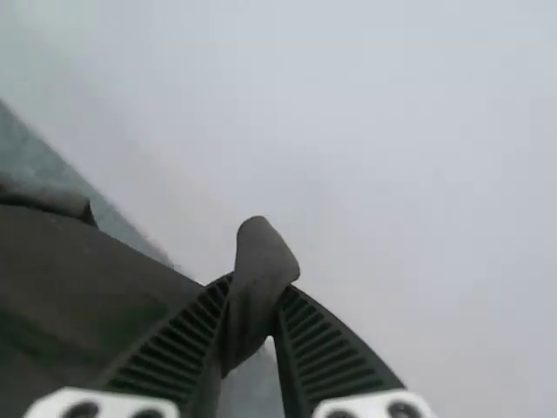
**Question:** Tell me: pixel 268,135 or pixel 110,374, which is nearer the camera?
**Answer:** Pixel 110,374.

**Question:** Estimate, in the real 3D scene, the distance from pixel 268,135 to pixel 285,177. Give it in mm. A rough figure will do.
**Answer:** About 37mm.

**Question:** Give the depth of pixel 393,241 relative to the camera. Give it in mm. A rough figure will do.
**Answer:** About 332mm.

